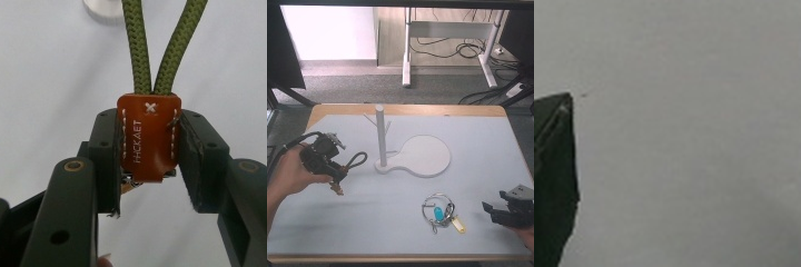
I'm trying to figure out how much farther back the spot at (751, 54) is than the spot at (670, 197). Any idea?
0.021 meters
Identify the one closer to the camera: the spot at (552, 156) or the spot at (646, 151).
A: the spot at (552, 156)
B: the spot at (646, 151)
A
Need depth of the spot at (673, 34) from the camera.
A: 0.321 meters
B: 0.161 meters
B
